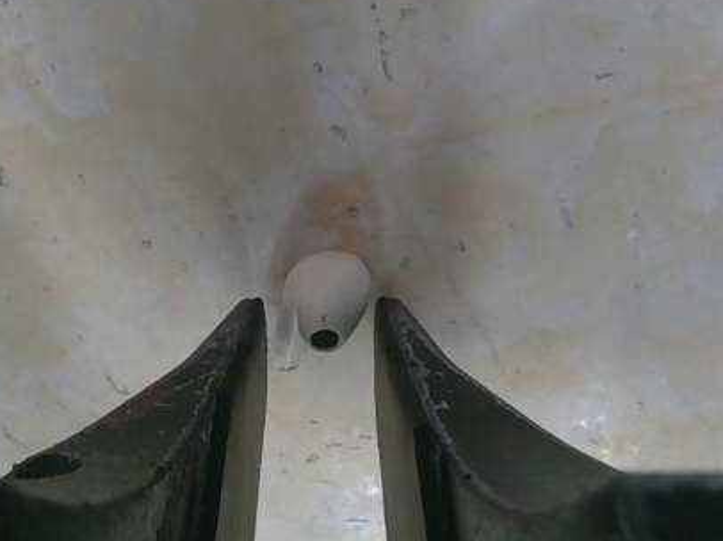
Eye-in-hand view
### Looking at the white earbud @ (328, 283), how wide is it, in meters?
0.016 m

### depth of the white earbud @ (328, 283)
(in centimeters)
14.6 cm

